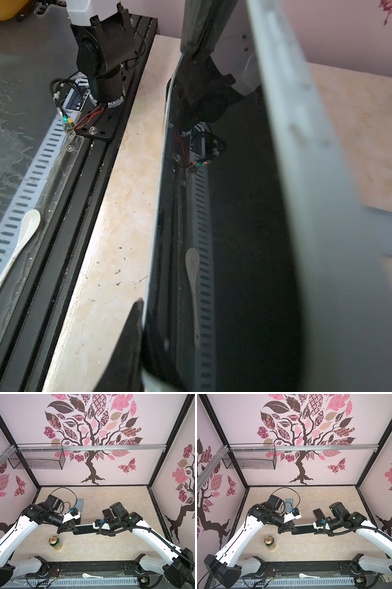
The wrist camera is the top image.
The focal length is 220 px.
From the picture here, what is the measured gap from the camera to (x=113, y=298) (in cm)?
28.2

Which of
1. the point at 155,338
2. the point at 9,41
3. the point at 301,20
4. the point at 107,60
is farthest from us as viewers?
the point at 301,20

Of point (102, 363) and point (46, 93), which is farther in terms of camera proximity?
point (46, 93)

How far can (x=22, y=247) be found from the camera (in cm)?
27.0

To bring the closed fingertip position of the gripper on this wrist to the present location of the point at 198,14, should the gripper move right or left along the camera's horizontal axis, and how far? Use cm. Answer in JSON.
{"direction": "right", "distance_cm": 1.7}

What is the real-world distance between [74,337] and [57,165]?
238 mm

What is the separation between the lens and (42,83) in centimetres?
39.9

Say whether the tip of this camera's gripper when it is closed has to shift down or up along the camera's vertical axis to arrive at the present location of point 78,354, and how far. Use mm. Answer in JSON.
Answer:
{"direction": "down", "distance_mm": 130}

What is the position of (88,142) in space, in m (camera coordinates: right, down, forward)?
(-0.196, -0.092, 0.368)

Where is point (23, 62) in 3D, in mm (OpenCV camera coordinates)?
(-374, -273, 413)

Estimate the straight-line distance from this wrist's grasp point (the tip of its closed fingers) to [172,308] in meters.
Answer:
0.140

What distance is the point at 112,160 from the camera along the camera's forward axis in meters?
0.367

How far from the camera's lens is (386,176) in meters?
0.476

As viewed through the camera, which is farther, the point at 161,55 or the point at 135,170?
the point at 161,55

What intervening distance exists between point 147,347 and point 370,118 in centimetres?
65.0

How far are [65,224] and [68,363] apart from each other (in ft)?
0.533

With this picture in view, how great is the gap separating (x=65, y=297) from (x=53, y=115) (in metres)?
0.303

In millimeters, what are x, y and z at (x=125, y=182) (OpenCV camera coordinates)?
(-119, -21, 354)

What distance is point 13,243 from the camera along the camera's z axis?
0.895ft

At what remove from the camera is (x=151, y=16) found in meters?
0.574

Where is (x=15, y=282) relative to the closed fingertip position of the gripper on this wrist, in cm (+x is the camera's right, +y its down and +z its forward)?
(-21.7, 6.0, 16.1)

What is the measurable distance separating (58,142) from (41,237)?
161 mm

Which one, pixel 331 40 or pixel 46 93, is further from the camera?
pixel 331 40

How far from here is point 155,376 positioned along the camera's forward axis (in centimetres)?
5.9

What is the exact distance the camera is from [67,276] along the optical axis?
27.8 centimetres

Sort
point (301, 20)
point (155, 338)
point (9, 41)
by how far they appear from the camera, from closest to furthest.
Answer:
1. point (155, 338)
2. point (9, 41)
3. point (301, 20)

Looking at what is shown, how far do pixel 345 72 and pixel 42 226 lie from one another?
29.77 inches
